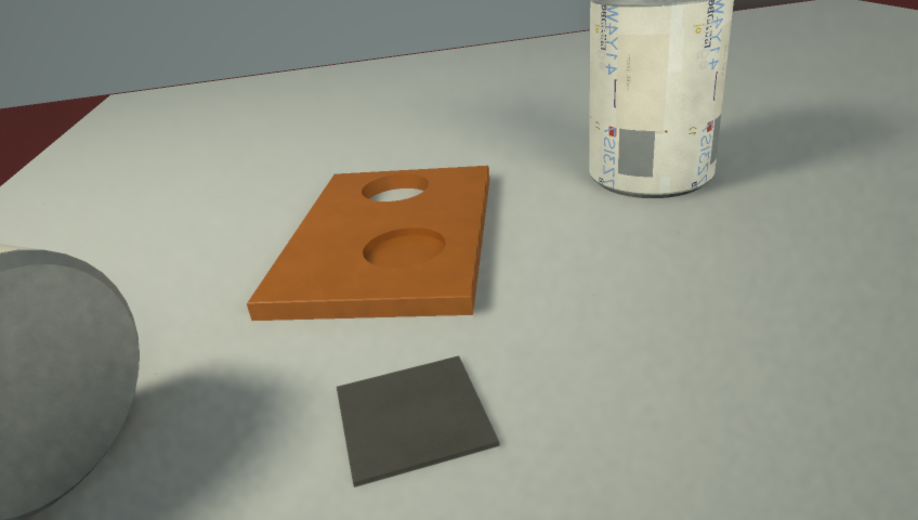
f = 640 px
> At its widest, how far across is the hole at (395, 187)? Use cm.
4.2
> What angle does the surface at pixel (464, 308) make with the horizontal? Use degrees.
90
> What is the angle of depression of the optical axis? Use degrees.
29
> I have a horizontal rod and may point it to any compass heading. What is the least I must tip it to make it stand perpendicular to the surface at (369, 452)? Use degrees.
90
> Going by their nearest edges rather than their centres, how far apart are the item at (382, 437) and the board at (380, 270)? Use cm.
3.1
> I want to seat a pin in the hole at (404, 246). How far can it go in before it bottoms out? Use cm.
0.4
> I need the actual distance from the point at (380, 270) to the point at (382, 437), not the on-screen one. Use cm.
10.3
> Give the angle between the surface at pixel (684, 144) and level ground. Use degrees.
90
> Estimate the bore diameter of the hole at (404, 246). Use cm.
4.2
